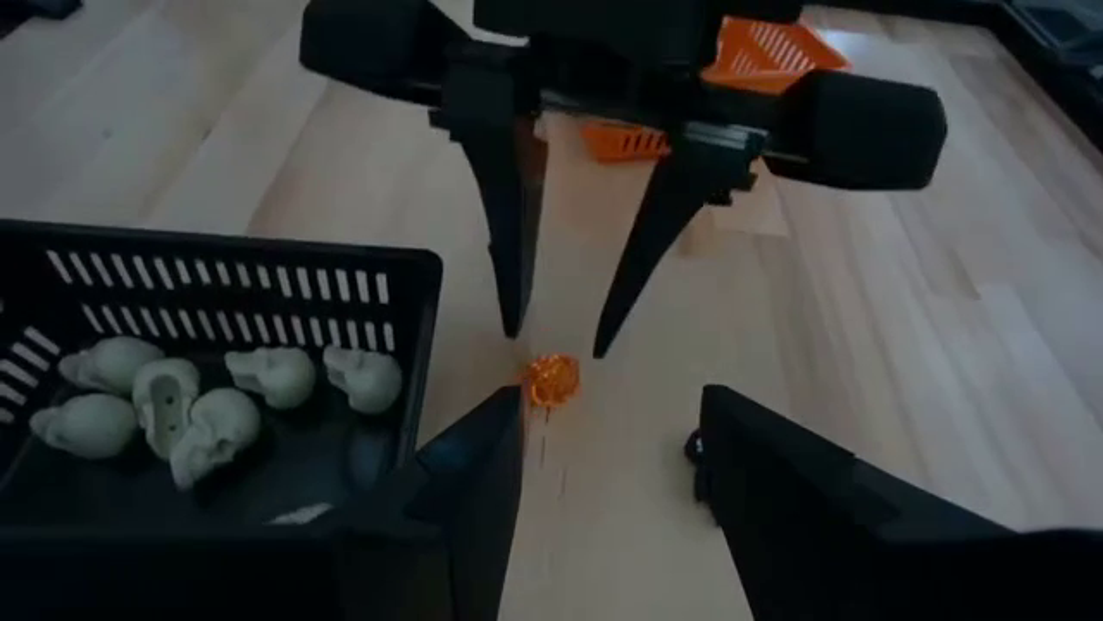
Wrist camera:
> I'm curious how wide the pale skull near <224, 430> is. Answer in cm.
About 2 cm.
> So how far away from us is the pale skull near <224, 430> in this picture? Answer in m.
About 0.18 m.
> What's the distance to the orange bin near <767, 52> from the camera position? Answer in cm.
About 36 cm.
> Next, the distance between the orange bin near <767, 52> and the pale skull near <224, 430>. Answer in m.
About 0.37 m.
